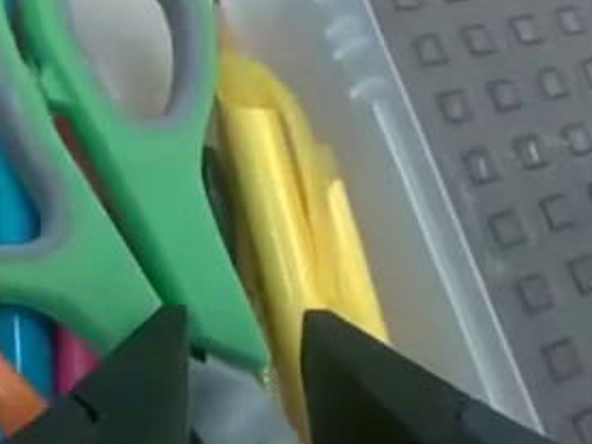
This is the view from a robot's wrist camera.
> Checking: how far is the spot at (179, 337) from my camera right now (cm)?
approx. 9.2 cm
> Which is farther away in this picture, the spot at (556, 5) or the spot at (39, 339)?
the spot at (556, 5)
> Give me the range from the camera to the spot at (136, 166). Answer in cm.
approx. 11.5 cm
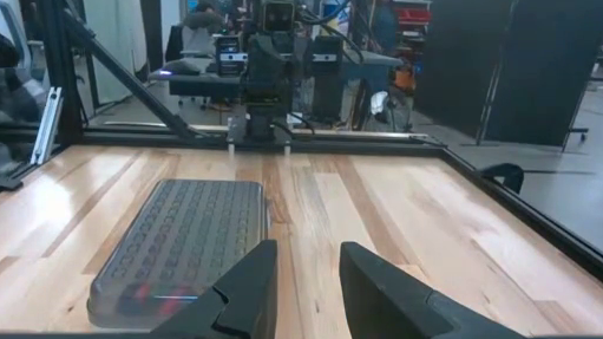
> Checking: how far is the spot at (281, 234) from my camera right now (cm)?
approx. 46.2 cm
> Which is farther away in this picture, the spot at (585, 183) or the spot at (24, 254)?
the spot at (585, 183)
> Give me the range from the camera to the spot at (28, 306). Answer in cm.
approx. 30.7 cm
